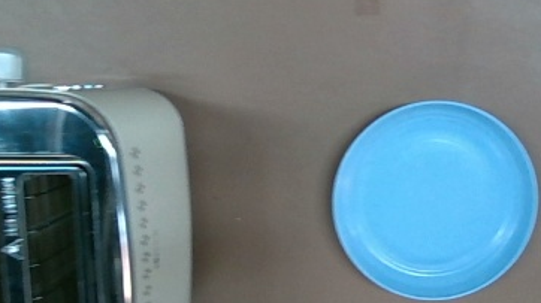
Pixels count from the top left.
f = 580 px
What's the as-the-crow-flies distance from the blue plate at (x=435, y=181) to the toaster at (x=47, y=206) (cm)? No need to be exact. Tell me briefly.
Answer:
Somewhere around 34 centimeters.
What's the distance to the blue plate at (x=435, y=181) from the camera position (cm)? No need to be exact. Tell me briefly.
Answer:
58 centimeters.
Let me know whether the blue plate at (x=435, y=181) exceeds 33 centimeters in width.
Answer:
Nope
